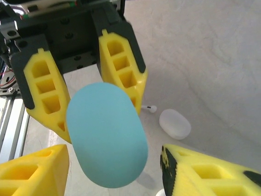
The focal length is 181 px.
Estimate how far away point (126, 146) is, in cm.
9.4
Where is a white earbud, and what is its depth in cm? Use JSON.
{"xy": [149, 109], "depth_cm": 36.2}
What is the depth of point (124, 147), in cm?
9.4
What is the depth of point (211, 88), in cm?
39.3
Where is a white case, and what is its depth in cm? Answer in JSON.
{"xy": [174, 124], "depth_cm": 32.5}
